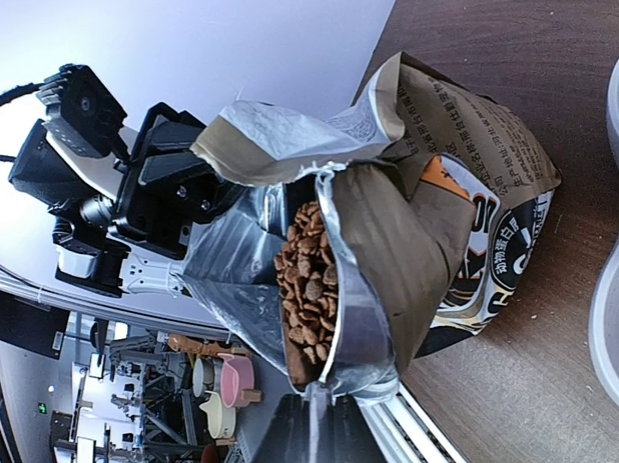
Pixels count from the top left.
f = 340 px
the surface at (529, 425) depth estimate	9 inches
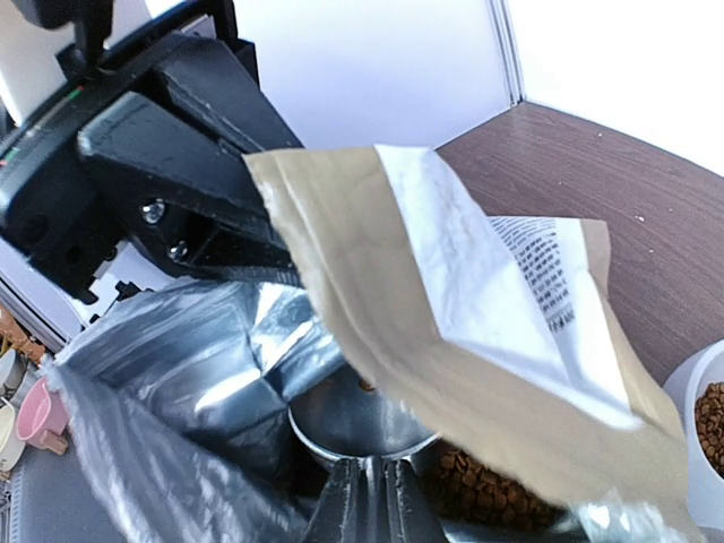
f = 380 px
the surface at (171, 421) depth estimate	4 inches
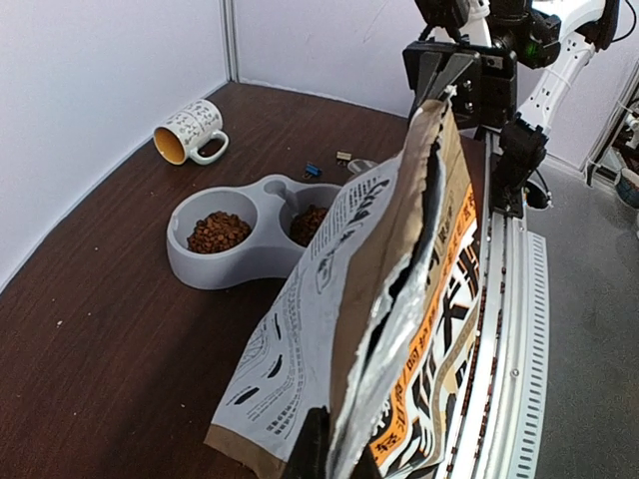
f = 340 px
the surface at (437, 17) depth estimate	8 inches
